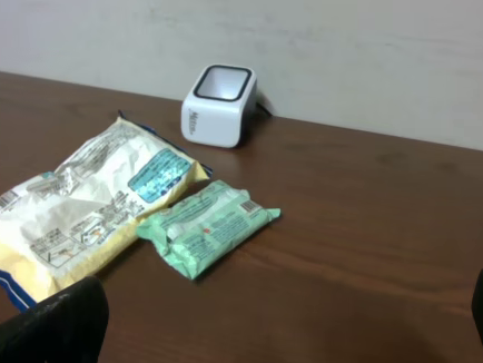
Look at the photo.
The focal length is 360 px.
From the wrist camera, does the barcode at 2,203 show up left or right of the gripper? -> Should be left.
Quick one: fingertip distance to the green packet? -> Distance is 23.7 cm.
After going 50 cm forward, am I still short of the barcode at 2,203? Reply YES or NO. -> NO
